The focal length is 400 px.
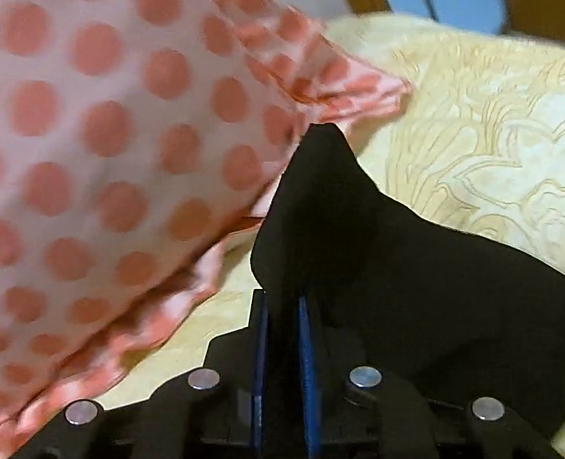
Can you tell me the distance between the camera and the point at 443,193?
0.628 ft

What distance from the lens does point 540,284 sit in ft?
0.416

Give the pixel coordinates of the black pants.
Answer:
(413, 272)

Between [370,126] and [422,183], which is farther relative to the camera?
[370,126]

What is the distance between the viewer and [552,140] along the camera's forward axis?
0.170 metres

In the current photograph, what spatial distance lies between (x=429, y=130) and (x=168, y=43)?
0.158m

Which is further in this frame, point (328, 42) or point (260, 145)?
point (328, 42)

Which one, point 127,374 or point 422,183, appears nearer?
point 422,183

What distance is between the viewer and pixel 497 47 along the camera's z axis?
0.721 feet

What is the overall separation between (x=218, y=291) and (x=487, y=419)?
0.189 metres

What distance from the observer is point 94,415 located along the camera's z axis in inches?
2.61

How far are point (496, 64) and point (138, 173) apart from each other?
0.756 feet

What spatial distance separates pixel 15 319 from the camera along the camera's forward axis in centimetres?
20.6

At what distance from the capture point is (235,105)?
0.227m

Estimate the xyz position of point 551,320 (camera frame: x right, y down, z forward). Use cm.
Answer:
(9.8, 3.5, 11.8)

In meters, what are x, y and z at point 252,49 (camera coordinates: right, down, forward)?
(-0.022, -0.131, 0.268)

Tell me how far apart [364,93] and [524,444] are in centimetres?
23.9

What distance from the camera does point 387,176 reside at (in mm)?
217
